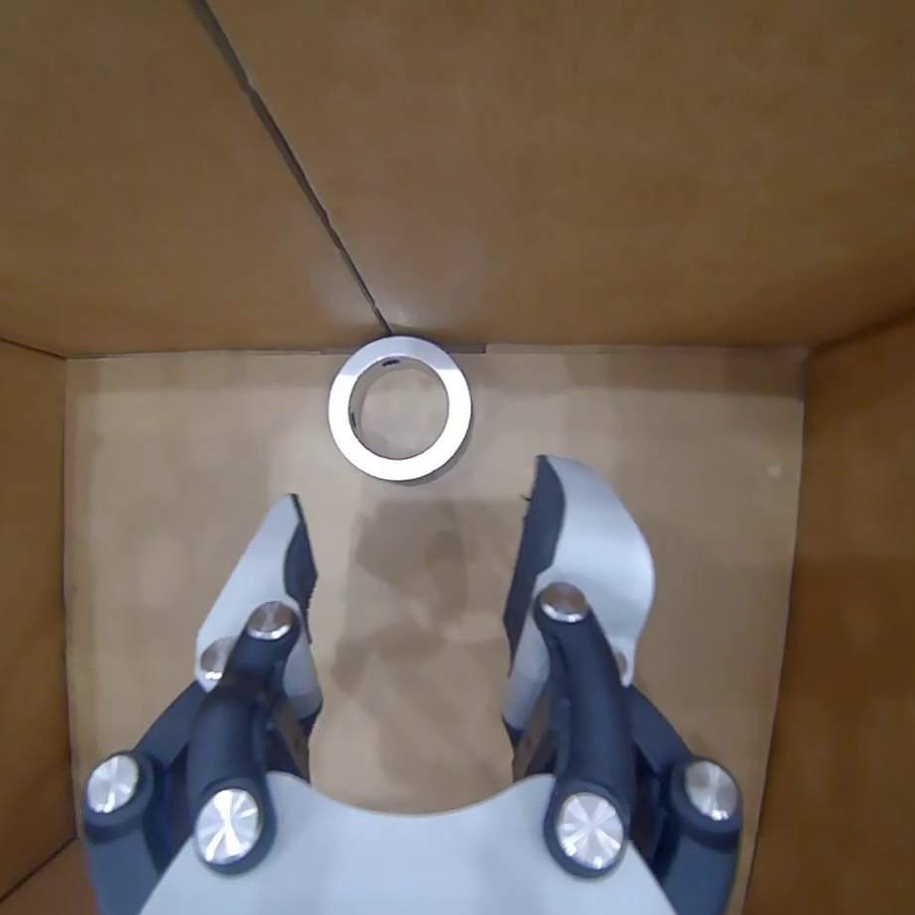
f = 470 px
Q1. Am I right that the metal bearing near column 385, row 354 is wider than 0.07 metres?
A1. no

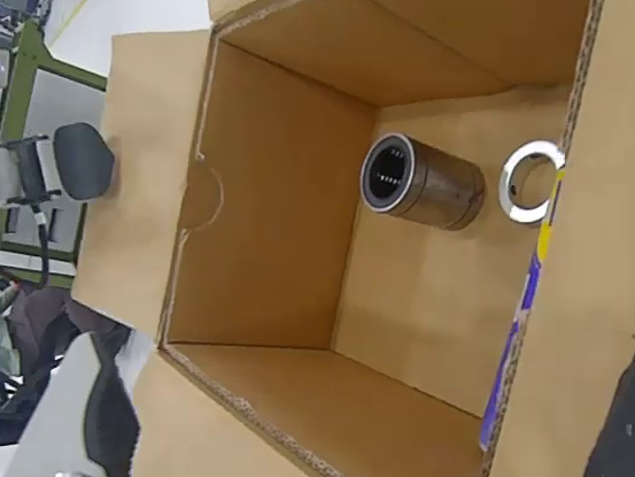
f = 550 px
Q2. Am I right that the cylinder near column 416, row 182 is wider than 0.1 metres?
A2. no

